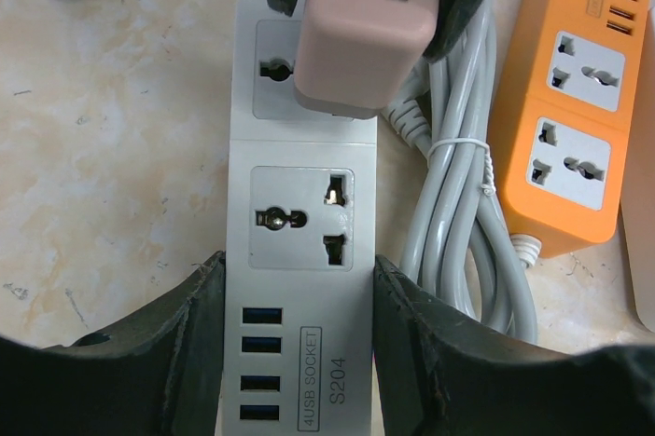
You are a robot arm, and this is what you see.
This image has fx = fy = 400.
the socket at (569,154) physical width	34 mm.
